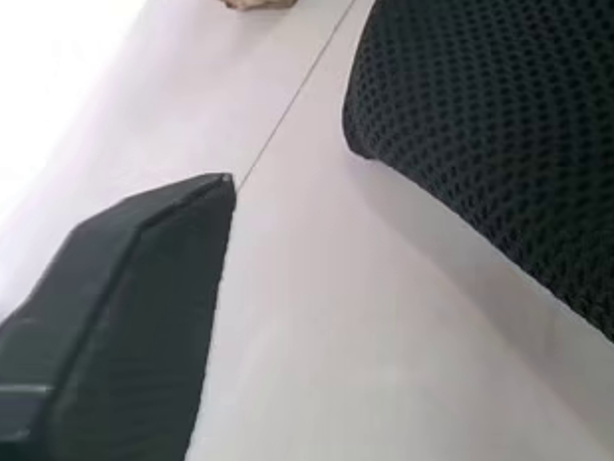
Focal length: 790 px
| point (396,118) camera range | 17.4 centimeters |
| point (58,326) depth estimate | 6.7 centimeters |
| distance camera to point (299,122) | 25.1 centimeters |
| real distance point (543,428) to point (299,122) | 15.3 centimeters |
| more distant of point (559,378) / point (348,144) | point (348,144) |
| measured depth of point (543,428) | 11.7 centimeters |
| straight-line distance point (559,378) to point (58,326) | 7.9 centimeters |
